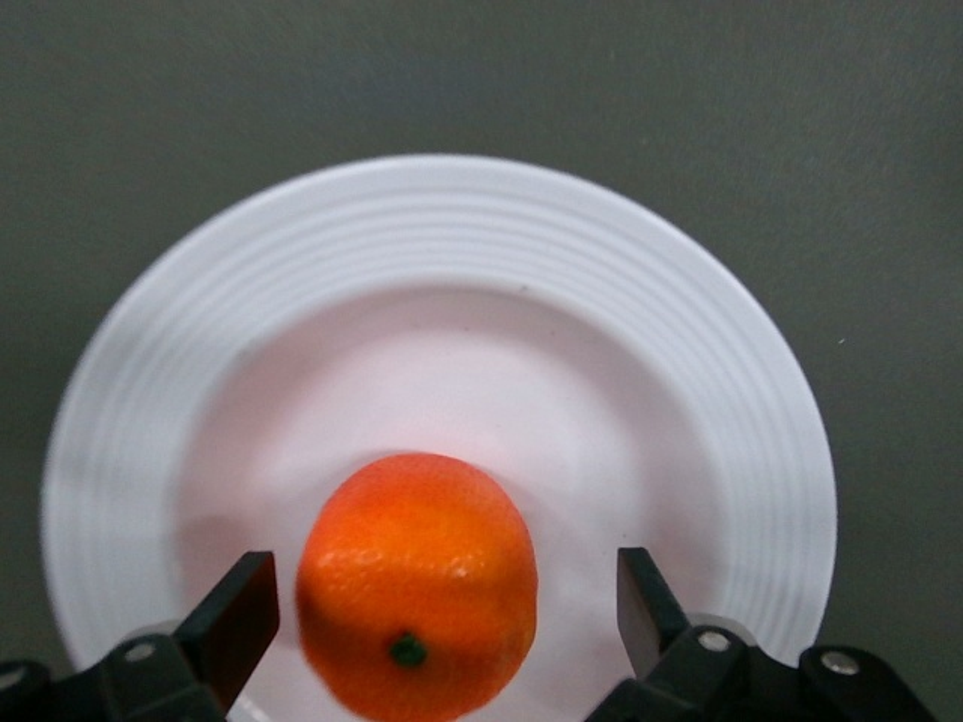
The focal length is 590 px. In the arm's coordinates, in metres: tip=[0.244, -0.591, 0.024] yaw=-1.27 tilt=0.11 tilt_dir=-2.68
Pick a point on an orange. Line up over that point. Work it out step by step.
Orange: at (419, 579)
Where the gripper would land: (449, 587)
Gap right in the picture ≈ -0.005 m
Gap up in the picture ≈ 0.018 m
Picture right, in the arm's axes = (cos(yaw), sin(yaw)) = (cos(-1.27), sin(-1.27)) = (0.296, -0.955)
Picture up, in the arm's axes = (-sin(yaw), cos(yaw)) = (0.955, 0.296)
Move = gap right × picture right + gap up × picture up = -0.005 × (0.296, -0.955) + 0.018 × (0.955, 0.296) = (0.016, 0.010) m
Goal = tip + move = (0.244, -0.591) + (0.016, 0.010) = (0.260, -0.581) m
Distance to move = √(0.016² + 0.010²) = 0.019 m
Already lined up (within 0.02 m)? 0.019 < 0.02, so yes
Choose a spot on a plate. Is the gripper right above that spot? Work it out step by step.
Plate: at (452, 211)
Where the gripper would land: (449, 587)
Gap right in the picture ≈ 0.004 m
Gap up in the picture ≈ 0.104 m
Picture right, in the arm's axes = (cos(yaw), sin(yaw)) = (cos(-1.27), sin(-1.27)) = (0.296, -0.955)
Picture up, in the arm's axes = (-sin(yaw), cos(yaw)) = (0.955, 0.296)
Move = gap right × picture right + gap up × picture up = 0.004 × (0.296, -0.955) + 0.104 × (0.955, 0.296) = (0.101, 0.027) m
Goal = tip + move = (0.244, -0.591) + (0.101, 0.027) = (0.345, -0.564) m
Distance to move = √(0.101² + 0.027²) = 0.105 m
Lined up (within 0.02 m)? 0.105 ≥ 0.02, so no
